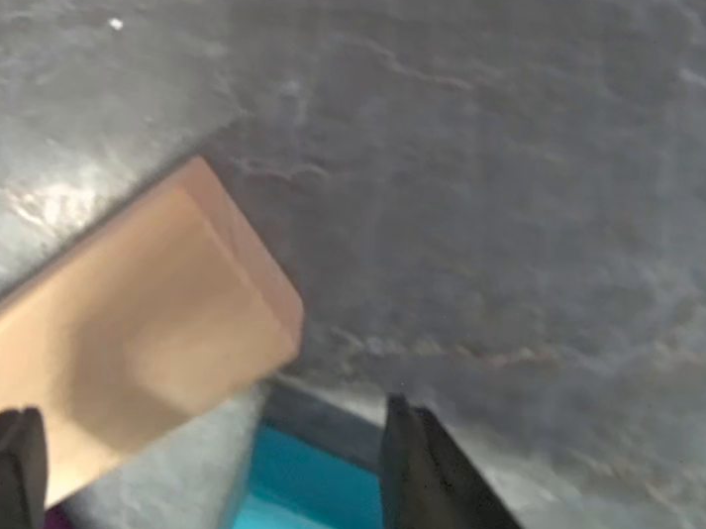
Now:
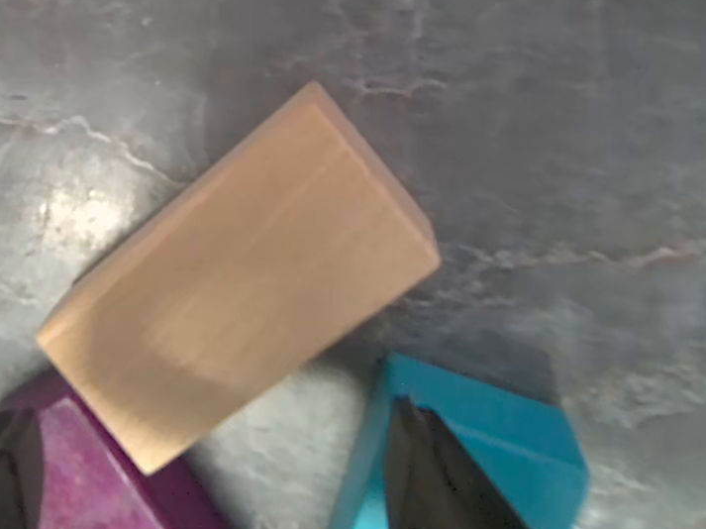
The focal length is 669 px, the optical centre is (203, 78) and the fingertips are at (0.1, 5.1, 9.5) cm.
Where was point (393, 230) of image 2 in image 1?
[268, 307]
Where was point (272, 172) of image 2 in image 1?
[155, 240]
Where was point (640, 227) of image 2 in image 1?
[504, 327]
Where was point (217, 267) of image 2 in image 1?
[97, 325]
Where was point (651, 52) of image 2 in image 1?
[522, 160]
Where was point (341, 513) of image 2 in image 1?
out of view
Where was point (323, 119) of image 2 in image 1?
[206, 193]
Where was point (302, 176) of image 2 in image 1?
[183, 247]
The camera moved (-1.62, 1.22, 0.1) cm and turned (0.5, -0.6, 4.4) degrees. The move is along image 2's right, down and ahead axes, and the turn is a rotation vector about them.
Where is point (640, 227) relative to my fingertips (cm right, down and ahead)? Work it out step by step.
In image 1: (504, 327)
Lens distortion: small
Corrected for the turn = (504, 327) rotated by (-0.5, 0.6, -4.4) degrees = (532, 311)
Parallax in x = 532 − 640 = -108 px
Pixels from centre = 532 − 203 = 329 px
Depth = (focal length × move right − pixels from centre × move ahead) / parallax = (669 × (-1.62) − 329 × 0.1) / (-108) = (-1083.78 − 32.9) / (-108) = -1116.68 / (-108) = 10.3 cm
Right of the camera = (x − centre x) × depth / focal length = (640 − 203) × 10.3 / 669 = 6.7 cm
Down from the camera = (y − centre y) × depth / focal length = (227 − 78) × 10.3 / 669 = 2.3 cm
From the fingertips = (right, down, depth) − fingertips = (6.7, 2.3, 10.3) − (0.1, 5.1, 9.5) = (6.6, -2.8, 0.8) cm
Between the fingers? no
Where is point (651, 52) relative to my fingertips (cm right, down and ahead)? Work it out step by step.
In image 1: (522, 160)
Lens distortion: small
Corrected for the turn = (522, 160) rotated by (-0.5, 0.6, -4.4) degrees = (537, 141)
Parallax in x = 537 − 651 = -114 px
Pixels from centre = 537 − 203 = 334 px
Depth = (focal length × move right − pixels from centre × move ahead) / parallax = (669 × (-1.62) − 334 × 0.1) / (-114) = (-1083.78 − 33.4) / (-114) = -1117.18 / (-114) = 9.8 cm
Right of the camera = (x − centre x) × depth / focal length = (651 − 203) × 9.8 / 669 = 6.6 cm
Down from the camera = (y − centre y) × depth / focal length = (52 − 78) × 9.8 / 669 = -0.4 cm
From the fingertips = (right, down, depth) − fingertips = (6.6, -0.4, 9.8) − (0.1, 5.1, 9.5) = (6.5, -5.5, 0.3) cm
Between the fingers? no
